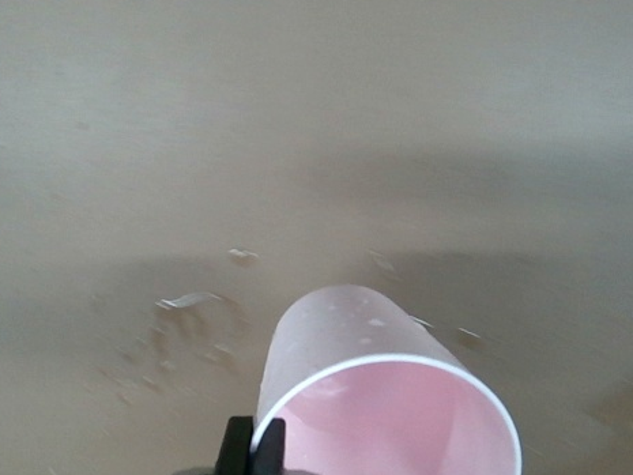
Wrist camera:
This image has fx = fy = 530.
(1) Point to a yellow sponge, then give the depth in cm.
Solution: No yellow sponge in this image.
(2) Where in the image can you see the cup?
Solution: <395, 413>
